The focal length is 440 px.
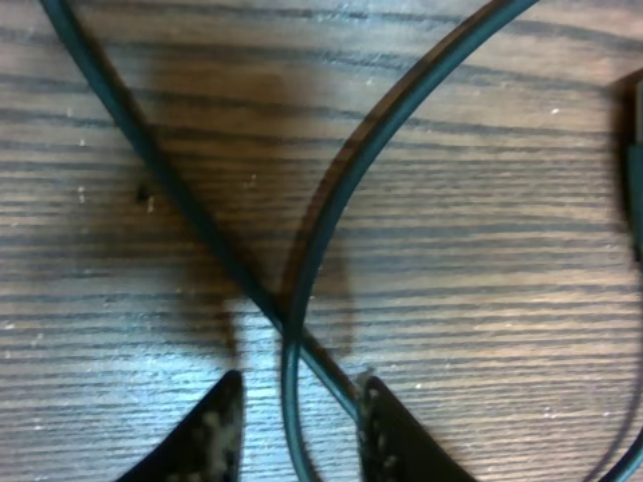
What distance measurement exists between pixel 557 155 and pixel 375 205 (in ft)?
0.138

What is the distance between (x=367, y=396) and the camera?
8.3cm

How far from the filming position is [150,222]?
8.7cm

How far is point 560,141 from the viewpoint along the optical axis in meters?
0.096

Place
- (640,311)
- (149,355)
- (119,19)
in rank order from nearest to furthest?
(119,19) → (149,355) → (640,311)

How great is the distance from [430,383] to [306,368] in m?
0.034

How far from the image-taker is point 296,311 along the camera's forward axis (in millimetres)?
98

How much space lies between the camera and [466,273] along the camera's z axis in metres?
0.104

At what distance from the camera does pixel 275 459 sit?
0.115 metres

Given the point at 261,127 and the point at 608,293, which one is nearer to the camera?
the point at 261,127

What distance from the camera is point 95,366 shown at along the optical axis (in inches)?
3.78

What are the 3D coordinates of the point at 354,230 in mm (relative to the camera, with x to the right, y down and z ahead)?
(7, -2, 95)

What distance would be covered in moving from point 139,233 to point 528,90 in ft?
0.279

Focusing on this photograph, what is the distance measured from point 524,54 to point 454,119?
0.72 inches

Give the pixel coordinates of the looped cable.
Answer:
(288,382)

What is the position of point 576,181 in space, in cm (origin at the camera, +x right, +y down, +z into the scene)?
(5.8, -1.4, 10.0)

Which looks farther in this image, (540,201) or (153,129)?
(540,201)

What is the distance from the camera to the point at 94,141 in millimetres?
79
